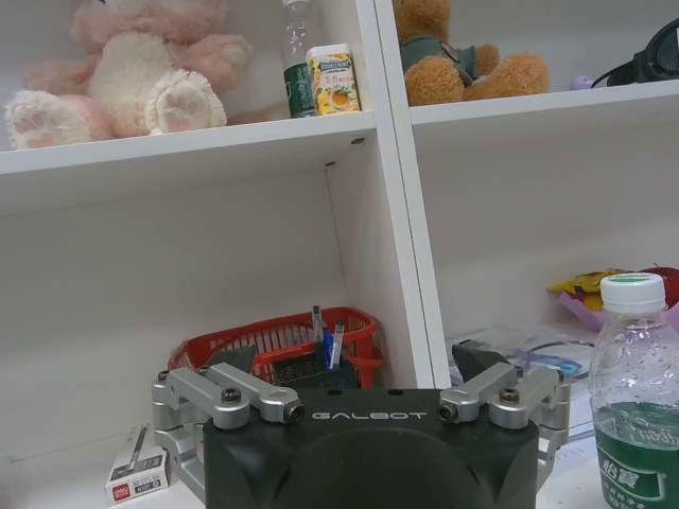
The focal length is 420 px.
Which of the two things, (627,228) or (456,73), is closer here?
(456,73)

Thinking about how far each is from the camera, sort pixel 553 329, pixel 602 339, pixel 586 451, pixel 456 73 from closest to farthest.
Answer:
pixel 602 339 → pixel 586 451 → pixel 456 73 → pixel 553 329

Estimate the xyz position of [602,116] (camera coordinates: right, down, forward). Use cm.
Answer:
(35.9, -19.2, 55.7)

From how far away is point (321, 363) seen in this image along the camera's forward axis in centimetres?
43.6

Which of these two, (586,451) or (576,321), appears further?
(576,321)

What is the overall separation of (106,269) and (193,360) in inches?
6.83

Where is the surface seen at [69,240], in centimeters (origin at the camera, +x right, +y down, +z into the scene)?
(-36.1, -2.4, 55.6)

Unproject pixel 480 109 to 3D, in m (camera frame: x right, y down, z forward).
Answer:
(0.151, -0.156, 0.435)

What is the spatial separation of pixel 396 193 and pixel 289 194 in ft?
0.817

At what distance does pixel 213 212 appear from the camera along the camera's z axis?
0.599 m

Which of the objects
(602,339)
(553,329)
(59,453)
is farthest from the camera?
(553,329)

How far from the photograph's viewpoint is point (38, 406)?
55.6 centimetres

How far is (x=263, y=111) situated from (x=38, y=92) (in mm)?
267

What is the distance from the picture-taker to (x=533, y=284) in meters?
0.733

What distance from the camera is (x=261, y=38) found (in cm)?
60.2

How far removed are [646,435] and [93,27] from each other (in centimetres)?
63.3

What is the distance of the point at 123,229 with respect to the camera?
22.52 inches

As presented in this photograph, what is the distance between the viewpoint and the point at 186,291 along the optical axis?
595 mm

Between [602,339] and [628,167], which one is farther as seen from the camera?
[628,167]

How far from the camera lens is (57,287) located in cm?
55.6

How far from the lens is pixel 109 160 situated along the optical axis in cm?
35.3

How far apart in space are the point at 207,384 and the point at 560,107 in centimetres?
48.3

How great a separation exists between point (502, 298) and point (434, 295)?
351 mm
